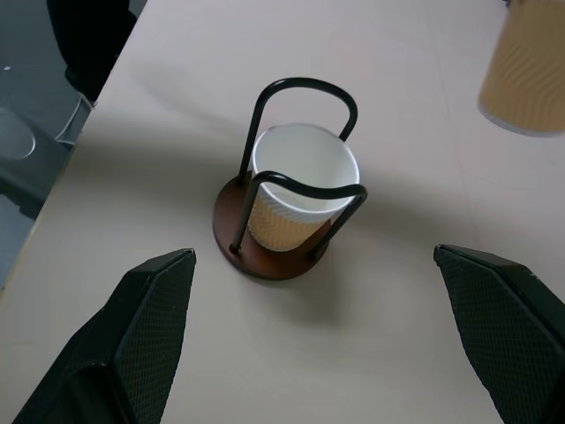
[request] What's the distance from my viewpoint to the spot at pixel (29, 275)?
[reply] 9.4in
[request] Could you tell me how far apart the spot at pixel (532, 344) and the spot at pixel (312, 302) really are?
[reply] 8.7in
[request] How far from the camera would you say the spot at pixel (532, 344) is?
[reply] 2.5in
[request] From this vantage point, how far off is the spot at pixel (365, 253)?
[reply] 12.1in
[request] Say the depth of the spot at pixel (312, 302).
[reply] 11.0in
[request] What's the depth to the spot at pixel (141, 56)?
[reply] 14.7in
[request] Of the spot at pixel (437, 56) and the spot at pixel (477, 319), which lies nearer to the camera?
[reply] the spot at pixel (477, 319)
